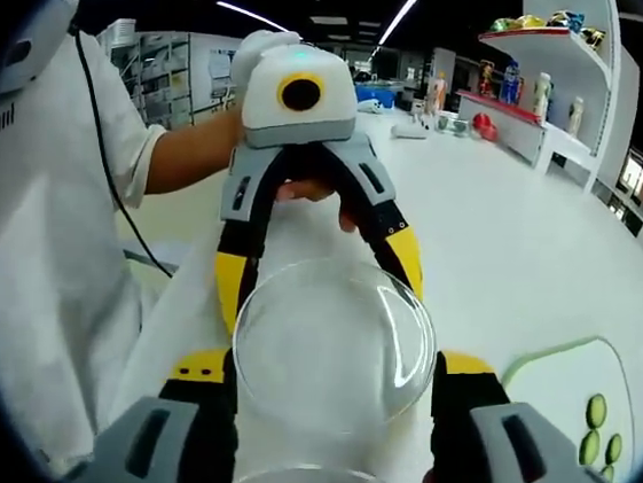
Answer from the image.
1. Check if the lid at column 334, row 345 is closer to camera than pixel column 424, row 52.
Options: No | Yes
Yes
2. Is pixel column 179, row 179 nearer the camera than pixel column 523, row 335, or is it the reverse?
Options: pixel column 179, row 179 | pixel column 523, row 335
pixel column 523, row 335
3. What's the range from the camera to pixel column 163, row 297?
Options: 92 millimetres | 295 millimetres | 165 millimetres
165 millimetres
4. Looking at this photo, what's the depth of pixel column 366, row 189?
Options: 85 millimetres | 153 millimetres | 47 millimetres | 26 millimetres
153 millimetres
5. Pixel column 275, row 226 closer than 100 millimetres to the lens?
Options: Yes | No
No
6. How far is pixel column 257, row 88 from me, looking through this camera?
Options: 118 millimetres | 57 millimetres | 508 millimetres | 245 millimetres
118 millimetres
